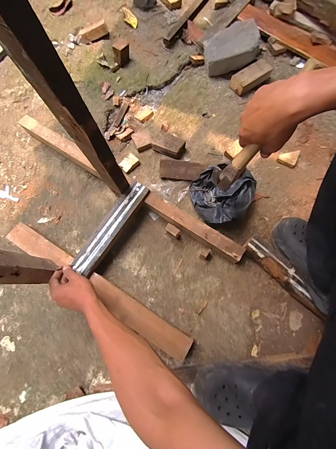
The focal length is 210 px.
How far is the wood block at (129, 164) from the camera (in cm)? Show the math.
Endpoints: (122, 170), (136, 157)
Actual span ≈ 6.3 cm
Span in pixels = √((136 − 122)² + (170 − 157)²) = 19 px
Depth = focal length × actual span / span in pixels = 210 × 6.3 / 19 = 69.6 cm
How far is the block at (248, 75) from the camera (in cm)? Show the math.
Endpoints: (231, 89), (271, 65)
Actual span ≈ 17.2 cm
Span in pixels = √((271 − 231)² + (89 − 65)²) = 47 px
Depth = focal length × actual span / span in pixels = 210 × 17.2 / 47 = 76.9 cm
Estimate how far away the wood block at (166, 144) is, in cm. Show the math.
Endpoints: (152, 138), (183, 152)
Actual span ≈ 11.1 cm
Span in pixels = √((183 − 152)² + (152 − 138)²) = 34 px
Depth = focal length × actual span / span in pixels = 210 × 11.1 / 34 = 68.6 cm
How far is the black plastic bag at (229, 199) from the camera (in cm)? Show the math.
Endpoints: (188, 190), (255, 190)
Actual span ≈ 19.6 cm
Span in pixels = 255 − 188 = 67 px
Depth = focal length × actual span / span in pixels = 210 × 19.6 / 67 = 61.4 cm
